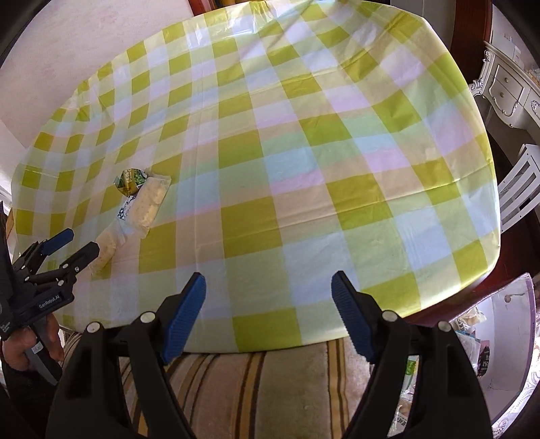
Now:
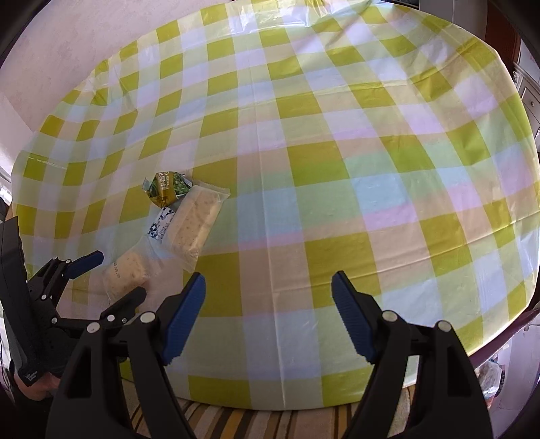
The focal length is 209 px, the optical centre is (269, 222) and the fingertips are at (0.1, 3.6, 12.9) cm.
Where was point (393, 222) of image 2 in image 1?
[298, 186]
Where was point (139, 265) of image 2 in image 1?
[111, 240]
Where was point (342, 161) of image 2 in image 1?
[260, 144]
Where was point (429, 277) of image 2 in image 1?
[335, 231]
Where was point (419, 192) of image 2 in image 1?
[329, 160]
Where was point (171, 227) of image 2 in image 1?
[132, 208]
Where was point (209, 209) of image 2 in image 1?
[157, 192]
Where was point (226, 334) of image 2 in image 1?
[165, 283]
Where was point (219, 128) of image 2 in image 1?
[173, 132]
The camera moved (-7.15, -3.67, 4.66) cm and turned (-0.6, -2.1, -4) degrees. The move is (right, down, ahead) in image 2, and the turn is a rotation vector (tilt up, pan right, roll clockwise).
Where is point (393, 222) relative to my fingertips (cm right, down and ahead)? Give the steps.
Same point in image 1: (298, 186)
Lens distortion: too large to triangulate
Estimated depth ≈ 16.3 cm
Right of the camera ≈ 11.1 cm
Down from the camera ≈ 0.0 cm
Offset = (right, down, depth) − fingertips = (11.1, 0.0, 16.3) − (0.1, 3.6, 12.9) = (11.0, -3.6, 3.4) cm
Would the fingertips close on that exact spot? no
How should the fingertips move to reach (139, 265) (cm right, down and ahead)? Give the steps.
Same point in image 1: (111, 240)
Lens distortion: too large to triangulate
Estimated depth ≈ 17.5 cm
Right of the camera ≈ -12.9 cm
Down from the camera ≈ 4.3 cm
Offset = (right, down, depth) − fingertips = (-12.9, 4.3, 17.5) − (0.1, 3.6, 12.9) = (-13.0, 0.7, 4.6) cm
Would the fingertips close on that exact spot? no
